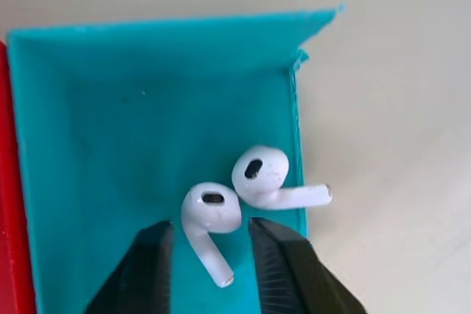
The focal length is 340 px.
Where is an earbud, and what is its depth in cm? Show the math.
Pixel: (210, 204)
Endpoints: (211, 182), (211, 278)
Apparent size = 278 − 182 = 96 px
True size ≈ 3.1 cm
Depth = focal length × true size ÷ apparent size = 340 × 3.1 ÷ 96 = 11.0 cm
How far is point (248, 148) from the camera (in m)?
0.12
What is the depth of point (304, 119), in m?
0.12
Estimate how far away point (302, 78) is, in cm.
12.0
